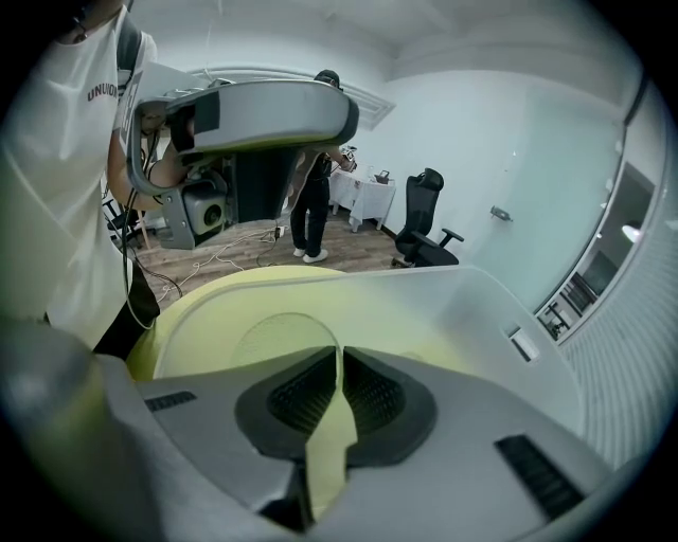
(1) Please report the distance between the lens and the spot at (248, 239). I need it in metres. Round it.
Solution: 1.80 metres
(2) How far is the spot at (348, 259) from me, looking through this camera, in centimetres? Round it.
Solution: 194 centimetres
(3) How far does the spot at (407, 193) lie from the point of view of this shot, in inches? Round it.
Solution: 48 inches
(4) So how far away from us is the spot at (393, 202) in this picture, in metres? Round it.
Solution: 2.34 metres
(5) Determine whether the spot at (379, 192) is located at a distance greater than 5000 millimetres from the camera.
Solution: no
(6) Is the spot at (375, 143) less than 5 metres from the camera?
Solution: yes
